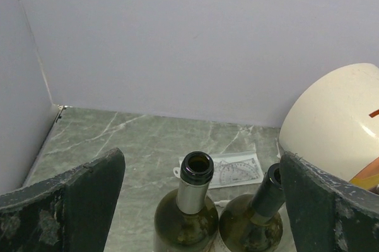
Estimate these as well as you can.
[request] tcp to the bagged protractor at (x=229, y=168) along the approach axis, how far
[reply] I'd say 8.4 inches.
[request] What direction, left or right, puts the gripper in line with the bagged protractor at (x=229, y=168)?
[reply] From what I can see, right.
